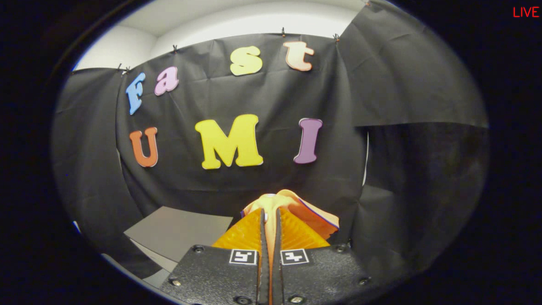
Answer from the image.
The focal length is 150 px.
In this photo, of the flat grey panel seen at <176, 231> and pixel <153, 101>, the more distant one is pixel <153, 101>.
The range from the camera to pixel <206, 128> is 31 inches.
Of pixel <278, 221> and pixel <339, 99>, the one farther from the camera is pixel <339, 99>.
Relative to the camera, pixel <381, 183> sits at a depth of 24 inches.
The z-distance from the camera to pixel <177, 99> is 29 inches.
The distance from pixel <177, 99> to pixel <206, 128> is 13 inches.
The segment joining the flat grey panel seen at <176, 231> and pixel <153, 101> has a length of 38 inches.
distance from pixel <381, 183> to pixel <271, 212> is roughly 30 inches
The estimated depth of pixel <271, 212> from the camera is 5 inches.
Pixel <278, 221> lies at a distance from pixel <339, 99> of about 33 inches.
